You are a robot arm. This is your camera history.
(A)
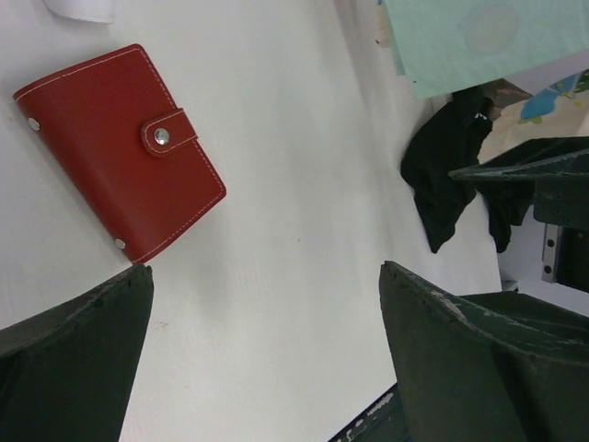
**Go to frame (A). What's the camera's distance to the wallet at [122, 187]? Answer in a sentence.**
The wallet at [122, 187] sits about 20.6 cm away.

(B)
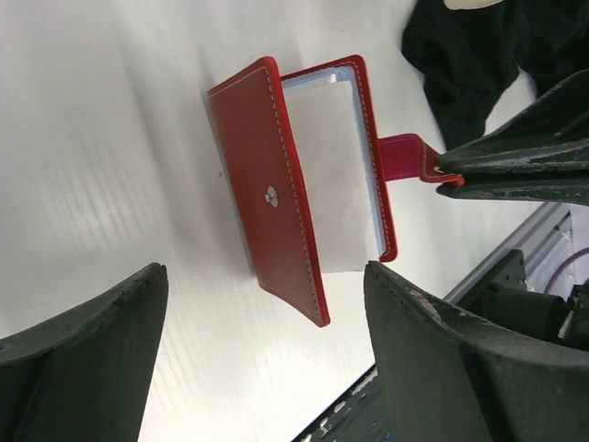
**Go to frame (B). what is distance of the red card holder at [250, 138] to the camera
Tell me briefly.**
17.7 cm.

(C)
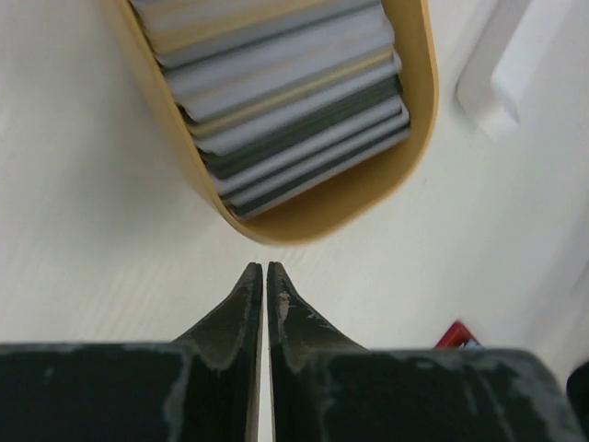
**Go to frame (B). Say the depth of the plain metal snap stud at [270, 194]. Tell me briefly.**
18.0 cm or so.

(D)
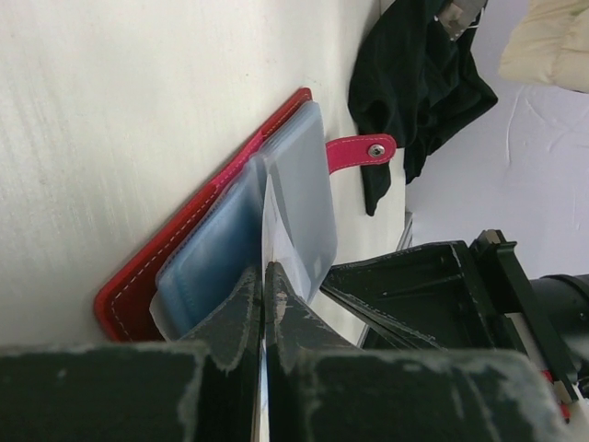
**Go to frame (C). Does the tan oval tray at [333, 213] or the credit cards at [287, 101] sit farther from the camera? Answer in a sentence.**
That would be the tan oval tray.

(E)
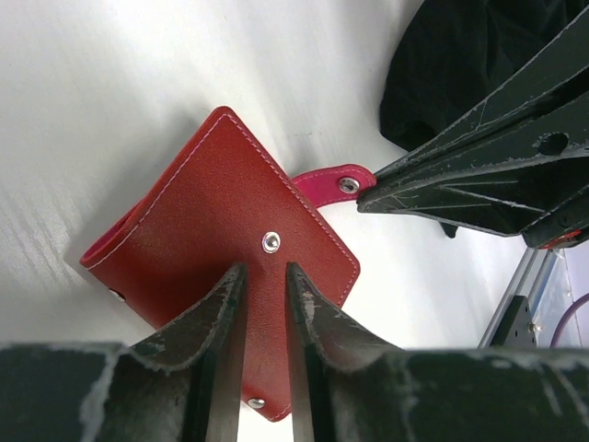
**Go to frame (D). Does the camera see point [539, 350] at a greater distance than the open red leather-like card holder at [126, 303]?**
yes

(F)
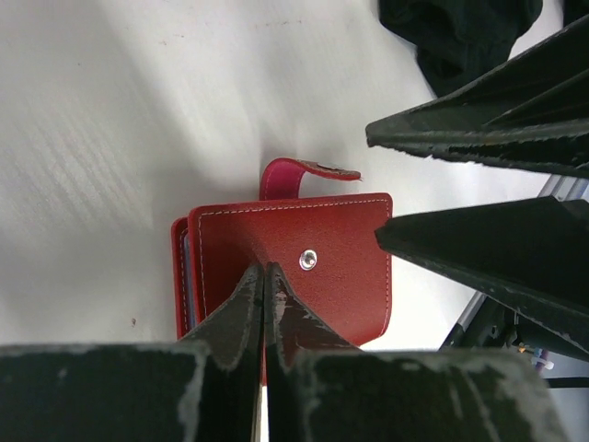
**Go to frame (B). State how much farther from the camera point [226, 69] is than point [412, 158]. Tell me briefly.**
About 3.4 cm further away.

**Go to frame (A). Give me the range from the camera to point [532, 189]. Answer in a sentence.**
It's roughly 63.3 cm from the lens.

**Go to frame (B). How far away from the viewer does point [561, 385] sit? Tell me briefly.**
5.0 cm or so.

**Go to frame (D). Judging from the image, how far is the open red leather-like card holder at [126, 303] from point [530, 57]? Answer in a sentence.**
I get 21.2 cm.

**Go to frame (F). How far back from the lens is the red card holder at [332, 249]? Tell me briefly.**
Close to 17.5 cm.

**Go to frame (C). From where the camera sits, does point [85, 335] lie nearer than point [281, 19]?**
no

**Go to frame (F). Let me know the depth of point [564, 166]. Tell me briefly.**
About 9.8 cm from the camera.

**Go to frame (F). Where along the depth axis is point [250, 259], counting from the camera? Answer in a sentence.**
I'd estimate 15.1 cm.

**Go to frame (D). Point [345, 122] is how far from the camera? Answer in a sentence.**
It's roughly 29.0 cm from the lens.

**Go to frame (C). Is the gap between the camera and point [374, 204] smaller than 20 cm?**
yes

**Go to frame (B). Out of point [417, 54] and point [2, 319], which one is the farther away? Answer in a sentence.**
Point [417, 54] is more distant.

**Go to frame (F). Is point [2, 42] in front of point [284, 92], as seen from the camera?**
yes

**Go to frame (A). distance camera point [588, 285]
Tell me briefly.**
27.7 cm.

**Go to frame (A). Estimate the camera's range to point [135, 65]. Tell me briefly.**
Somewhere near 21.8 cm.

